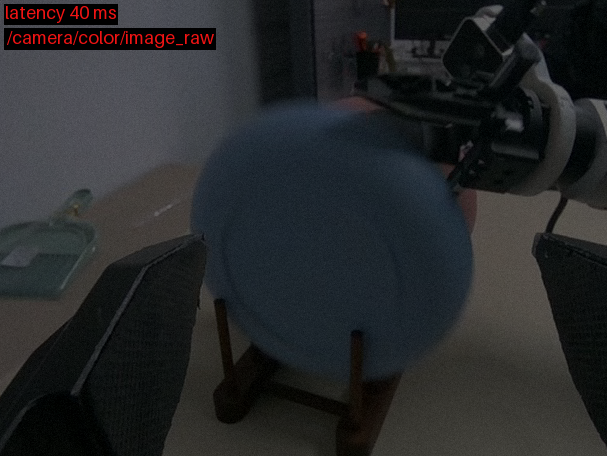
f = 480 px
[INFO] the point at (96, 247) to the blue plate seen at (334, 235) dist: 17.1 inches.
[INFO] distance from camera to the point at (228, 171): 11.1 inches.
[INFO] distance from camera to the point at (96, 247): 23.6 inches.
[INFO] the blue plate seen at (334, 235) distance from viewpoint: 10.4 inches.
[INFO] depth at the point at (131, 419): 2.7 inches.
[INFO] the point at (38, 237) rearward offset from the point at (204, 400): 9.2 inches.
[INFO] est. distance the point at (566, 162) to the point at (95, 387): 10.8 inches.
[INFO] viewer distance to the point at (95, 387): 2.4 inches.
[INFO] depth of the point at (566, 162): 10.3 inches.
